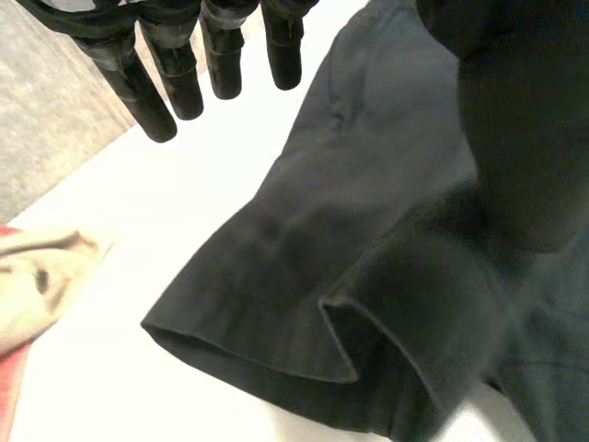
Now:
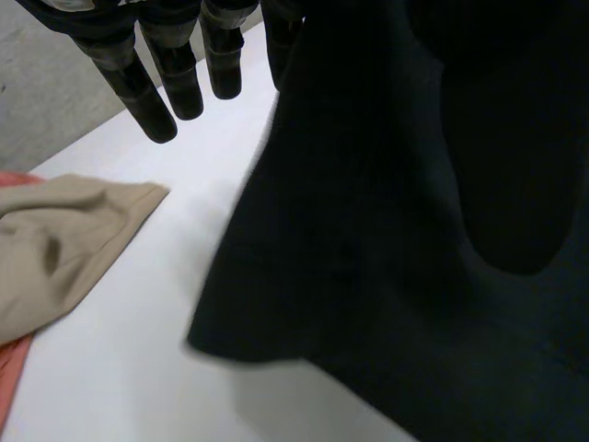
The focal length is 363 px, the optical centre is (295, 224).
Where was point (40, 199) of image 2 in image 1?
[26, 243]
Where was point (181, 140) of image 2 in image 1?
[136, 185]
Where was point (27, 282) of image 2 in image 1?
[26, 301]
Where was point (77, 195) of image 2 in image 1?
[56, 237]
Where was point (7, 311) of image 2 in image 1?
[14, 323]
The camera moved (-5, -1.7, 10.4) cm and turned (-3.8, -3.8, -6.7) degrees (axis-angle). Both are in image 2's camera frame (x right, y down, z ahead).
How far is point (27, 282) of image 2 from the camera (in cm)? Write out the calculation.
Match in image 1: (26, 301)
Lens distortion: small
With the camera's turn undone = (26, 301) rotated by (3.8, 3.8, 6.7) degrees = (58, 245)
Parallax in y = 245 - 282 = -37 px
Pixels from centre = 245 - 224 = 21 px
Depth = (focal length * move down - pixels from centre * move ahead) / parallax = (363 * (-1.7) - 21 * 10.4) / (-37) = (-617.1 - 218.4) / (-37) = -835.5 / (-37) = 22.6 cm
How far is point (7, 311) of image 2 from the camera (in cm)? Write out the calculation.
Match in image 1: (14, 323)
Lens distortion: small
With the camera's turn undone = (14, 323) rotated by (3.8, 3.8, 6.7) degrees = (46, 264)
Parallax in y = 264 - 311 = -47 px
Pixels from centre = 264 - 224 = 40 px
Depth = (focal length * move down - pixels from centre * move ahead) / parallax = (363 * (-1.7) - 40 * 10.4) / (-47) = (-617.1 - 416) / (-47) = -1033.1 / (-47) = 22.0 cm
